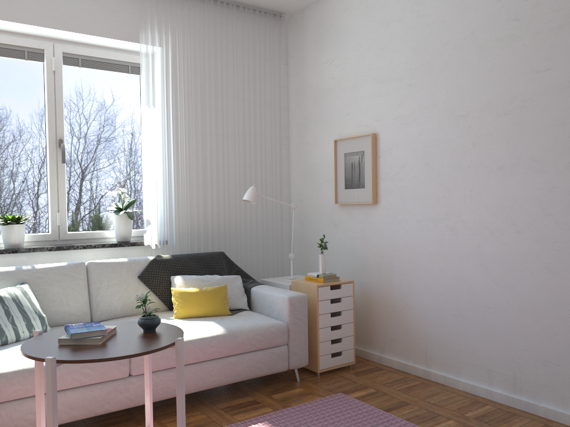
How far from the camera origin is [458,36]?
3296mm

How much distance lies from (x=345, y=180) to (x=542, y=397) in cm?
202

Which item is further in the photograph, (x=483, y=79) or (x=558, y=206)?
(x=483, y=79)

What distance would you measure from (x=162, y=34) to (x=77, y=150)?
1.10 metres

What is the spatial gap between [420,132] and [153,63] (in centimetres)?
204

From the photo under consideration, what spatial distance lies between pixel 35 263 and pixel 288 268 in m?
2.14

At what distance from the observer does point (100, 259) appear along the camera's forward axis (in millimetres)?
3829

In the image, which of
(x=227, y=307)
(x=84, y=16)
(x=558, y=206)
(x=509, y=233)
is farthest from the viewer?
(x=84, y=16)

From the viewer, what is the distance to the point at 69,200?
395 cm

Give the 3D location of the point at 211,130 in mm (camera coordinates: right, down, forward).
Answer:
(-600, -676, 4249)

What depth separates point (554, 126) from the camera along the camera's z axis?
281cm

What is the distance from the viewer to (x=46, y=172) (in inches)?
152

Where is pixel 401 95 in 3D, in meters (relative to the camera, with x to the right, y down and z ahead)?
(0.82, -0.83, 3.69)

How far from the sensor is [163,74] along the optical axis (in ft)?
13.2

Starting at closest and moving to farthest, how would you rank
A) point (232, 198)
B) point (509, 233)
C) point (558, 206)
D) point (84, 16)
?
point (558, 206) < point (509, 233) < point (84, 16) < point (232, 198)

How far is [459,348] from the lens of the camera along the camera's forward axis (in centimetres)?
333

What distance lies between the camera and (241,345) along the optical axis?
10.5 ft

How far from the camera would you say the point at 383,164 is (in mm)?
3844

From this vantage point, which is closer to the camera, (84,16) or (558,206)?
(558,206)

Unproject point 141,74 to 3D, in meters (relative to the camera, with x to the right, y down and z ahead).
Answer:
(-1.08, -1.05, 3.94)

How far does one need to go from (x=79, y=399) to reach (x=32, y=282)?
94 centimetres

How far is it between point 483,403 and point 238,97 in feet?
9.70

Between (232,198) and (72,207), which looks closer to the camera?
(72,207)
